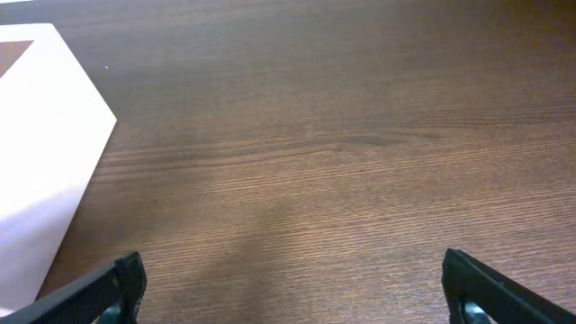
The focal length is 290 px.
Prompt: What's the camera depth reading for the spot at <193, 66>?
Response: roughly 36.6 cm

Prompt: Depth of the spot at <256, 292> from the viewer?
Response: roughly 19.9 cm

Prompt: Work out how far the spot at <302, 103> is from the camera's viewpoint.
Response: roughly 31.5 cm

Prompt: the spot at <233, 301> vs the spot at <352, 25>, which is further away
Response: the spot at <352, 25>

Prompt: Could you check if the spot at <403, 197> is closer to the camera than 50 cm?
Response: yes

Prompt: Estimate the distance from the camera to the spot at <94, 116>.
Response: roughly 26.6 cm

